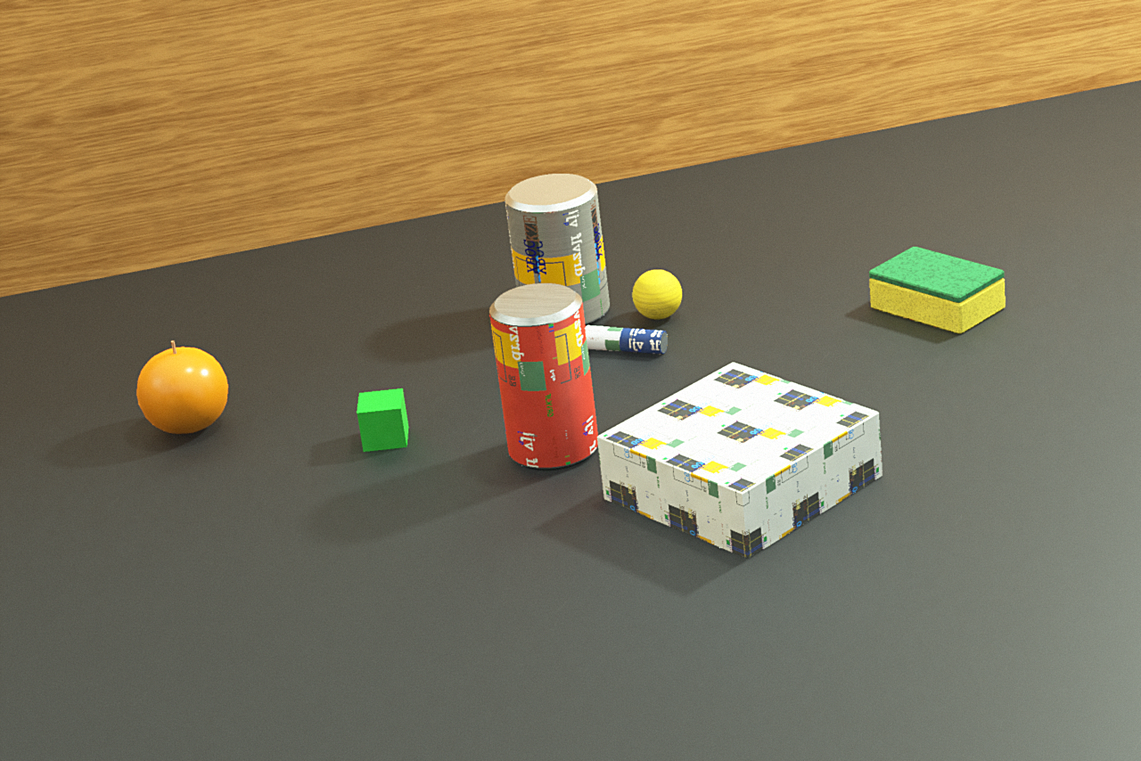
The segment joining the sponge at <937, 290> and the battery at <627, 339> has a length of 0.24 m.
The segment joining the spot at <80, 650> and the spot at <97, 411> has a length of 0.36 m.
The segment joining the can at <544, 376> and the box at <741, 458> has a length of 0.17 m.
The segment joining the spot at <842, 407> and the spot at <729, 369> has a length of 0.11 m.
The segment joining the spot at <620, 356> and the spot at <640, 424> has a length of 0.22 m.
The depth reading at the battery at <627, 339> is 1.88 m.
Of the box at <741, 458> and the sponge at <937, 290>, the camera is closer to the box.
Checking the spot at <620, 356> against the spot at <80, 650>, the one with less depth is the spot at <80, 650>.
